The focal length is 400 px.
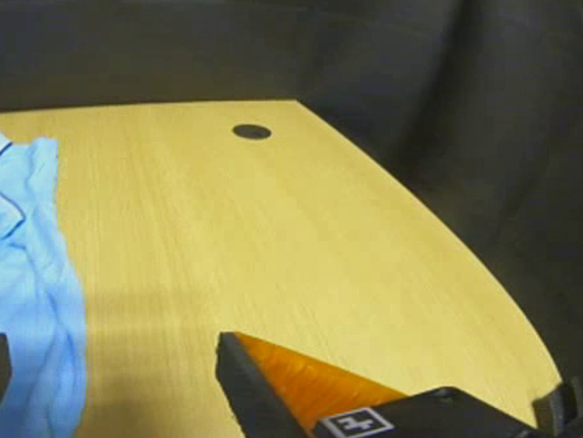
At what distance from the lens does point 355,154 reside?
585 millimetres

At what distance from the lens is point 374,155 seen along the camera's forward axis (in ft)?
2.679

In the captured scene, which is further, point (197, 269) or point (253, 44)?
point (253, 44)

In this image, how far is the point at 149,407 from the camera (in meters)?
0.213

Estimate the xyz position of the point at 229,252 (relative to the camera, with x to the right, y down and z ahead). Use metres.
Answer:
(-0.056, 0.033, 0.352)

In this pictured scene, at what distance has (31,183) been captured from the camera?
1.156 ft

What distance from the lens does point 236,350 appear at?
0.138 m

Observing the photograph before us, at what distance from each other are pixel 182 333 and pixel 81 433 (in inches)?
4.37

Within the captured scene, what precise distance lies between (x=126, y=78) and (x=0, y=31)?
8.53 inches

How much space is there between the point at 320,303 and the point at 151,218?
187 millimetres

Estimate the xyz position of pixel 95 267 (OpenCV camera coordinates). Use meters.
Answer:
(-0.159, 0.048, 0.294)

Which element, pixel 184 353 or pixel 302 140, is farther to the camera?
pixel 302 140

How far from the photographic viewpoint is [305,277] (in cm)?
34.7

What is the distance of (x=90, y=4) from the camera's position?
0.413 meters

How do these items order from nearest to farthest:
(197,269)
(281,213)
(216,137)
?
(197,269), (281,213), (216,137)

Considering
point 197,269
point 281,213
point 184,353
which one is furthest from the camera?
point 281,213

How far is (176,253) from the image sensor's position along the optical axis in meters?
0.334

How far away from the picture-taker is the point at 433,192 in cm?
76.7

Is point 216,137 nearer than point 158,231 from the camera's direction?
No

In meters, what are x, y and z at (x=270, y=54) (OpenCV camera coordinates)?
(-0.013, -0.306, 0.613)

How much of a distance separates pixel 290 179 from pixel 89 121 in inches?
12.24

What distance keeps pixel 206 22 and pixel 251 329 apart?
49.0 cm

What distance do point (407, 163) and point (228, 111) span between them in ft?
1.332
